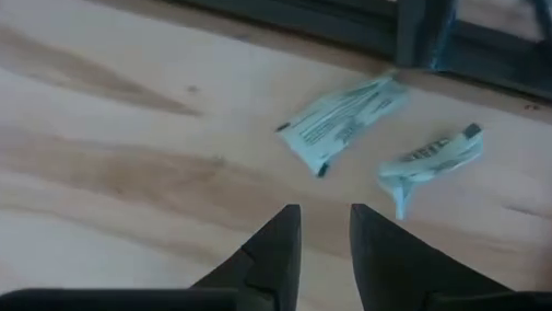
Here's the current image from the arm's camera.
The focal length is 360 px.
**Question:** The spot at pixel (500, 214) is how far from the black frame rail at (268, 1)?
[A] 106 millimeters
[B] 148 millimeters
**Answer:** B

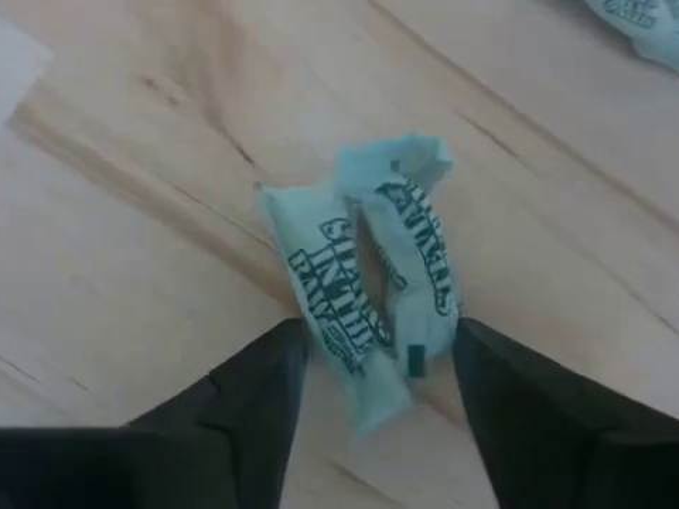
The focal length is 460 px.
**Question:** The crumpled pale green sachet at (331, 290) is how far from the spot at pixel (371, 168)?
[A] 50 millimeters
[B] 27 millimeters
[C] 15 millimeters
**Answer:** B

